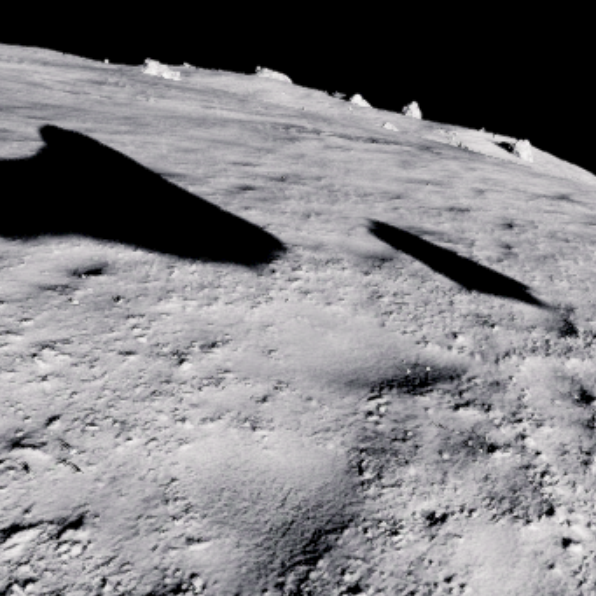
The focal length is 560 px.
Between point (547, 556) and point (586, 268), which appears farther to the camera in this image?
point (586, 268)

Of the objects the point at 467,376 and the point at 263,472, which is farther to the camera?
the point at 467,376

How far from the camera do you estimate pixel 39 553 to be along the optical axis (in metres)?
2.56

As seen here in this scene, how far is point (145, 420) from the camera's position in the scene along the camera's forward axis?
11.0 feet

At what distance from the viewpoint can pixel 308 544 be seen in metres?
2.78

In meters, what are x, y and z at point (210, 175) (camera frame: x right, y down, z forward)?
(-1.39, -2.05, 9.10)

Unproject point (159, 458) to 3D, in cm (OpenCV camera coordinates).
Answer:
(-67, 77, 312)

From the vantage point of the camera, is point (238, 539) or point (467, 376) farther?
point (467, 376)

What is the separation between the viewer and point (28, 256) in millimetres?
5005

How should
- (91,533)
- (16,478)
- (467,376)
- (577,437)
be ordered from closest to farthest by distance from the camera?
(91,533) < (16,478) < (577,437) < (467,376)

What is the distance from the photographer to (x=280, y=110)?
66.3ft

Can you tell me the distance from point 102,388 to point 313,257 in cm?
310

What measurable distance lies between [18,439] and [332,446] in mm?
1605

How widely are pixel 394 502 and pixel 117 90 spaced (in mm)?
17348

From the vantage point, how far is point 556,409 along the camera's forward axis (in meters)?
4.15

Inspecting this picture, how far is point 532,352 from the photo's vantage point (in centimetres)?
497

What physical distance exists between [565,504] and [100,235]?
458cm

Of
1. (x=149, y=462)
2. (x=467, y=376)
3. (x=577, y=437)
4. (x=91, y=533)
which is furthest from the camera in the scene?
(x=467, y=376)

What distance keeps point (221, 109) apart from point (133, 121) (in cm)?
555

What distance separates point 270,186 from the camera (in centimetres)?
922

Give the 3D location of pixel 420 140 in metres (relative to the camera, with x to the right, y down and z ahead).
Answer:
(5.14, -6.62, 22.18)

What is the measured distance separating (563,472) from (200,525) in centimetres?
217

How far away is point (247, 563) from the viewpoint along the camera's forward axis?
265cm
